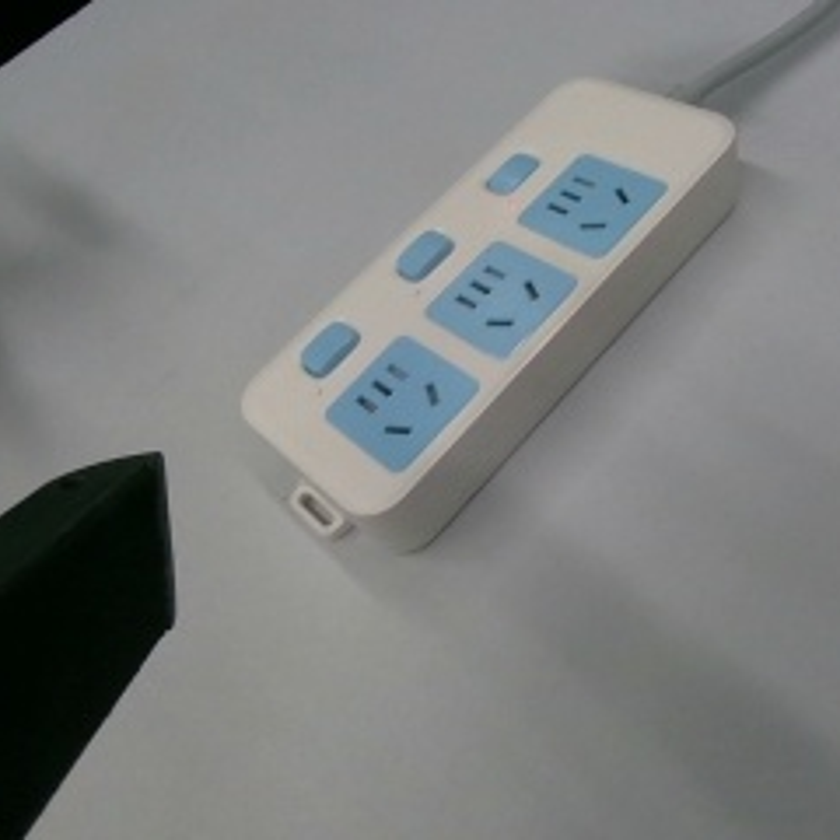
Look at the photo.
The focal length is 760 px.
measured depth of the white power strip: 0.22 m.
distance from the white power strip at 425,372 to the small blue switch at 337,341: 0.03 m.
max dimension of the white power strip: 0.18 m.
